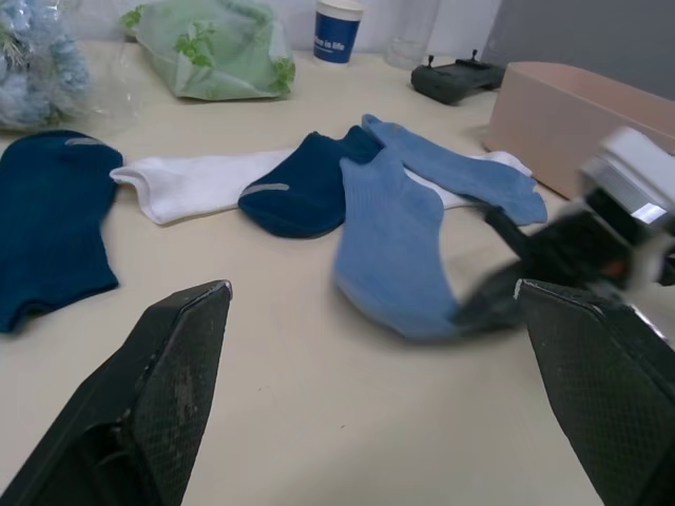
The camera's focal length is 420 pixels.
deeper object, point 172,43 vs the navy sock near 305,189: point 172,43
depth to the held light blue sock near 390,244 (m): 0.312
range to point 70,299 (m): 0.227
